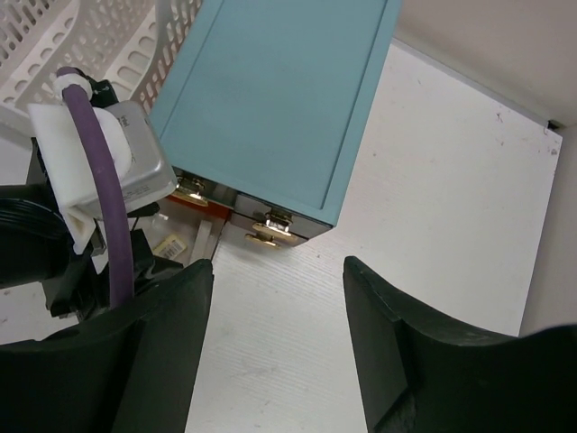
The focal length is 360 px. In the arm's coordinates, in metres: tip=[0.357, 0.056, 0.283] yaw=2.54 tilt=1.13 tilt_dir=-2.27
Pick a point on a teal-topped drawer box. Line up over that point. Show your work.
Teal-topped drawer box: pixel (261, 110)
Where the gripper would land: (238, 292)
Gap right in the picture ≈ 0.005 m
Gap up in the picture ≈ 0.137 m
Picture right, in the arm's axes = (cos(yaw), sin(yaw)) = (cos(2.54), sin(2.54)) = (-0.824, 0.566)
Picture up, in the arm's axes = (-sin(yaw), cos(yaw)) = (-0.566, -0.824)
Move = gap right · picture right + gap up · picture up = 0.005 · (-0.824, 0.566) + 0.137 · (-0.566, -0.824) = (-0.082, -0.110) m
New position = tip + move = (0.357, 0.056) + (-0.082, -0.110) = (0.275, -0.054) m
Length of the move = √((-0.082)² + (-0.110)²) = 0.137 m
Lined up before the move (within 0.02 m)? 0.137 ≥ 0.02, so no
